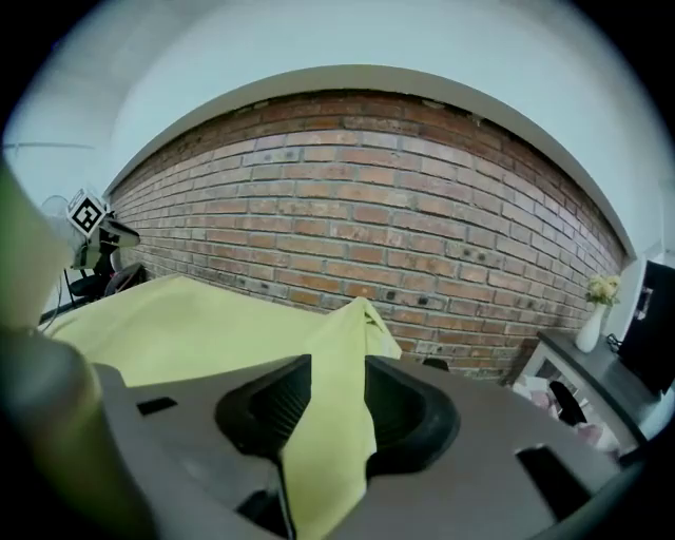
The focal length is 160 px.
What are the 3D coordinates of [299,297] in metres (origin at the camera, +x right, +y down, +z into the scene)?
(-0.133, 0.078, 0.544)

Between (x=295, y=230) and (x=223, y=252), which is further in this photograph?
(x=223, y=252)

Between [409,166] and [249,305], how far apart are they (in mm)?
592

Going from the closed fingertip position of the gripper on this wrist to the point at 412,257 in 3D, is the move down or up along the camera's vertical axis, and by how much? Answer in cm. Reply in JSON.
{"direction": "up", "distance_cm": 10.6}

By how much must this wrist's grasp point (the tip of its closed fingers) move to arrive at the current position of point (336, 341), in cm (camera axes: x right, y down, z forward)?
(0.7, 7.6, 19.3)

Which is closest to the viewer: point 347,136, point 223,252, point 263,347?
point 263,347

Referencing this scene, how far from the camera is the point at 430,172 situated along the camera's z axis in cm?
37.5

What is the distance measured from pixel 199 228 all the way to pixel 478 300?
1.130 metres

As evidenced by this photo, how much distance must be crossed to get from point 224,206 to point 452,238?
0.808 m

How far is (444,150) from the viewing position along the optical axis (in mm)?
348

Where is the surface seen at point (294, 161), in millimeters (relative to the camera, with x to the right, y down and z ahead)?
(-135, -363, 435)

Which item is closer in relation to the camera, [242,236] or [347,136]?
[347,136]

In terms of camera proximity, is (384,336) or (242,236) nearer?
(384,336)

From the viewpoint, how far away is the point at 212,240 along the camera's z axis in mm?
560

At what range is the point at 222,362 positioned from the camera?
20.6cm

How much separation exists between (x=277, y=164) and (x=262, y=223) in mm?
206

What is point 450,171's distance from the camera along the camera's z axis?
36.1 centimetres

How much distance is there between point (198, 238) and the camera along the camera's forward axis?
1.884 feet

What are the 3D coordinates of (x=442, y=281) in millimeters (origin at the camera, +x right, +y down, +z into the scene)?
(328, 17, 444)

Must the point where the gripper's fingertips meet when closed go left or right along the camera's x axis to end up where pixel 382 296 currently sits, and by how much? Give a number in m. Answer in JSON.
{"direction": "right", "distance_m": 0.150}

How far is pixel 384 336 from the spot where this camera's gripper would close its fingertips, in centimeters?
27.3

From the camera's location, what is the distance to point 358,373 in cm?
23.0

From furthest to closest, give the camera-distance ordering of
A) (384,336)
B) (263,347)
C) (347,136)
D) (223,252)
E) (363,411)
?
(223,252) > (347,136) > (384,336) > (263,347) > (363,411)

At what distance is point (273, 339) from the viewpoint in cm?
28.6

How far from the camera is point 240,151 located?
0.451m

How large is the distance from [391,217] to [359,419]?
0.458 meters

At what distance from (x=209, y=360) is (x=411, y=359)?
2.003 ft
